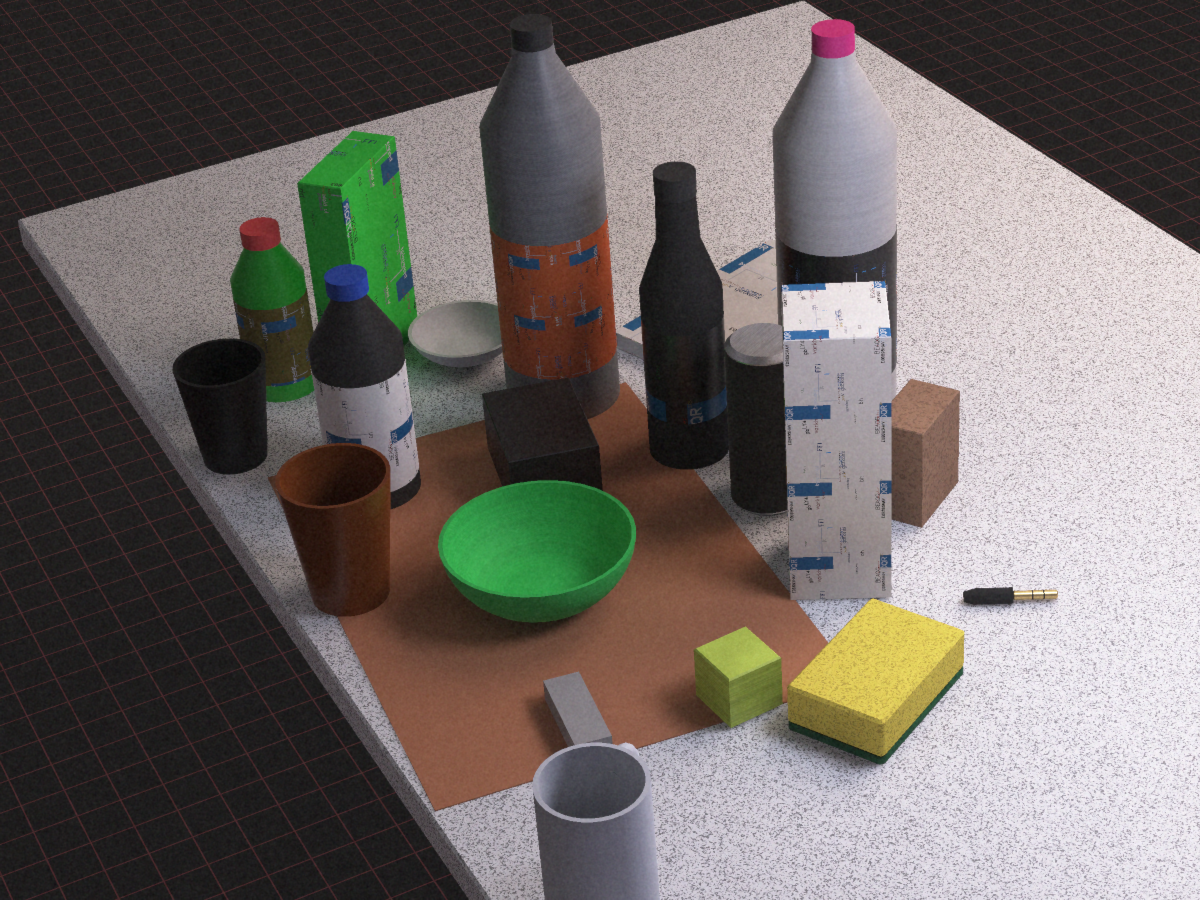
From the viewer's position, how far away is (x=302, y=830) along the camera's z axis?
2.50 meters

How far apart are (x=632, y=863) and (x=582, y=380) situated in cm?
56.8

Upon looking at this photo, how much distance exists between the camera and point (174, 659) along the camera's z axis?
9.038 feet

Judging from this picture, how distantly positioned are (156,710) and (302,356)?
2.912 feet

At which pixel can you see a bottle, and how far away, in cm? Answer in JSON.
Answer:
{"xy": [549, 223], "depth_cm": 177.2}

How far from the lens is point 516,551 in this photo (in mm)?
1720

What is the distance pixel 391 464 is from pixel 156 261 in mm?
462

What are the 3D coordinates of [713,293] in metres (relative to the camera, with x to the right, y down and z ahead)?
(0.080, -0.111, 1.737)

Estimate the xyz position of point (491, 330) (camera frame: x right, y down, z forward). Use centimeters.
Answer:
(-8.8, -9.7, 197.9)

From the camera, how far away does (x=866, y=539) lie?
5.364 feet

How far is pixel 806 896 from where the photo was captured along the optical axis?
143.3 centimetres

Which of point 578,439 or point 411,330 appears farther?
point 411,330

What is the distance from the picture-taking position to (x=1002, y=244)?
205.4 cm

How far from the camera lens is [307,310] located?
1.90m

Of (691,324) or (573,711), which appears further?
(691,324)

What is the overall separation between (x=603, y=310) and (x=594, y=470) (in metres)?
0.14

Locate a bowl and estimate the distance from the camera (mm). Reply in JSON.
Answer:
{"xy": [458, 333], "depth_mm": 1983}

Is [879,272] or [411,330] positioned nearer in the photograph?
[879,272]

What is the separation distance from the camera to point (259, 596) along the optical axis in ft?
9.33
